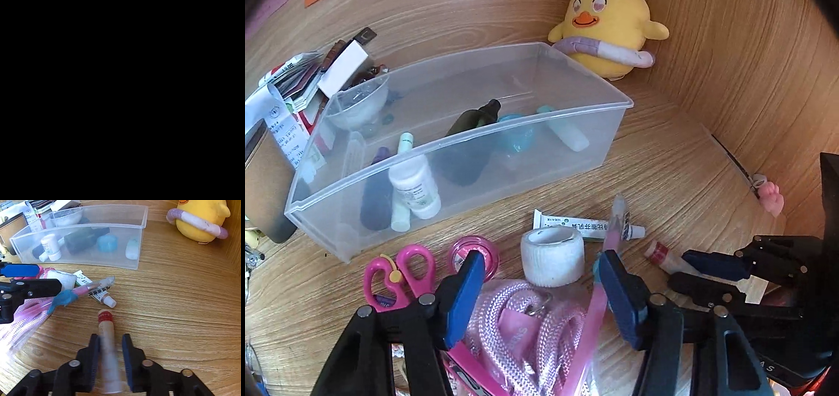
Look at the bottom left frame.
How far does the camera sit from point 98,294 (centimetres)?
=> 15.1
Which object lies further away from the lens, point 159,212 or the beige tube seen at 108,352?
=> point 159,212
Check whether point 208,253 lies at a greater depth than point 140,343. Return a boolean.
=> True
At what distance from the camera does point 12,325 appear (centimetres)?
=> 11.0
